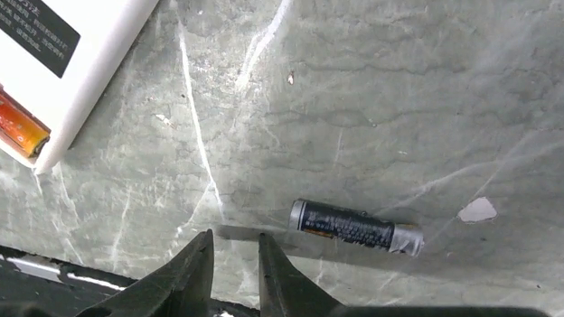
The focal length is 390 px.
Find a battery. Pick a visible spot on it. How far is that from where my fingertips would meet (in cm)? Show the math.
Where the fingertips would meet: pixel (234, 240), depth ≈ 14.9 cm
Battery: pixel (348, 225), depth ≈ 13.0 cm
Forward = object depth - fingertip depth = 13.0 - 14.9 = -1.9 cm
Right of the fingertips ≈ 3.8 cm
Down from the fingertips ≈ -0.7 cm
Straight-line distance = √(forward² + right² + down²) = √((-1.9)² + 3.8² + (-0.7)²) = 4.3 cm
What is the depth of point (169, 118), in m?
0.13
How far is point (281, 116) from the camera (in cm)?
11.9
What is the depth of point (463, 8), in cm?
8.9
